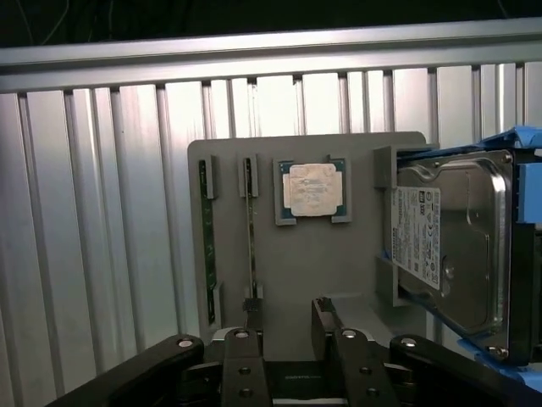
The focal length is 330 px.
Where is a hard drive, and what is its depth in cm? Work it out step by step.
Location: (467, 260)
Opposite edges: (464, 151), (467, 338)
Span in the image = sqrt((467 - 464)^2 + (338 - 151)^2) = 187 px
Actual span ≈ 9.9 cm
Distance from the camera = focal length * actual span / span in the image = 330 * 9.9 / 187 = 17.5 cm
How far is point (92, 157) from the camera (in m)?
0.293
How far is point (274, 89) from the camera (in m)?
0.292
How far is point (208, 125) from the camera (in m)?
0.295
